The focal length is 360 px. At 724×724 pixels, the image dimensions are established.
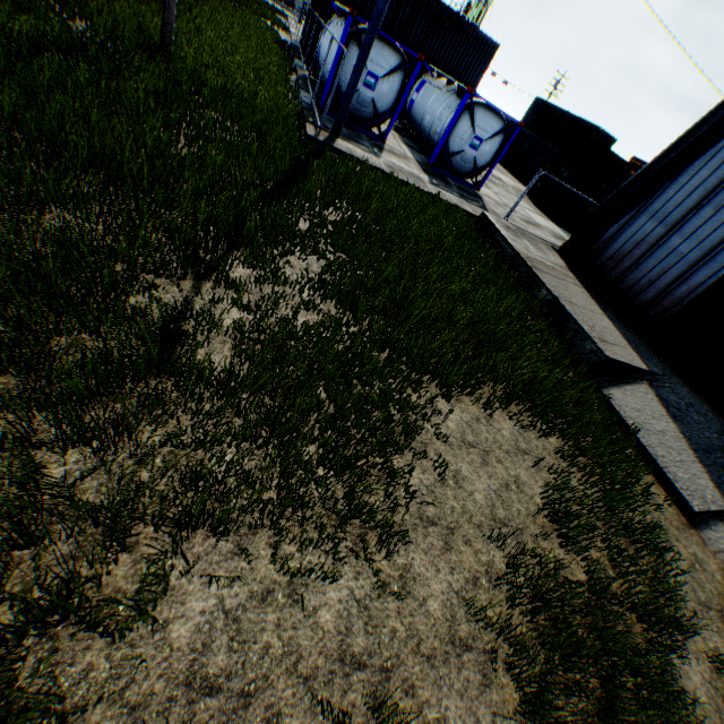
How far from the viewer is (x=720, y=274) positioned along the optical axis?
8.84 meters

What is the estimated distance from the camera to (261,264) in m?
5.17

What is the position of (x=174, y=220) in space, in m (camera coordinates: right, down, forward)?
(-2.42, -1.84, 4.69)

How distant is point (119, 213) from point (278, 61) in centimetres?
1737

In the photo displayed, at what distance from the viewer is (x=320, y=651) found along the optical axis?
2.55 m

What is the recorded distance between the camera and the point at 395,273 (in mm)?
6512

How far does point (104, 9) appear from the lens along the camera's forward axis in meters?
9.85

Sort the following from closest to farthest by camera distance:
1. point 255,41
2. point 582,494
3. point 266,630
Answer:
point 266,630 < point 582,494 < point 255,41

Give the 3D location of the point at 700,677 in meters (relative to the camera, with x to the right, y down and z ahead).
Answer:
(3.61, 3.36, 3.86)

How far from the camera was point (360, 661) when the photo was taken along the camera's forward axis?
261cm

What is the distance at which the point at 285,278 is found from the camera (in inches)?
203

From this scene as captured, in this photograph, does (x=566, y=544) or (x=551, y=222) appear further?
(x=551, y=222)

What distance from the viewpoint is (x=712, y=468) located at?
6574 mm

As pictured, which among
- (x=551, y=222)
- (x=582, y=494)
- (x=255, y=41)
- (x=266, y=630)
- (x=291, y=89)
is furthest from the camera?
(x=551, y=222)

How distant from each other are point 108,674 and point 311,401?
241 cm

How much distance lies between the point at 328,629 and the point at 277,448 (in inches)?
57.9

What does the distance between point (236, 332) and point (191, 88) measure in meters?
8.30

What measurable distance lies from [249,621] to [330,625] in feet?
1.97

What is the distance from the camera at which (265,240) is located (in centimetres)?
560

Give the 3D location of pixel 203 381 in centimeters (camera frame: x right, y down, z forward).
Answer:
(-145, 18, 329)

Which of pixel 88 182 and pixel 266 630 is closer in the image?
pixel 266 630

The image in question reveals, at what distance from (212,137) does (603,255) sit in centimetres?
1168

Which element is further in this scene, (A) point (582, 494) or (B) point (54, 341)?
(A) point (582, 494)
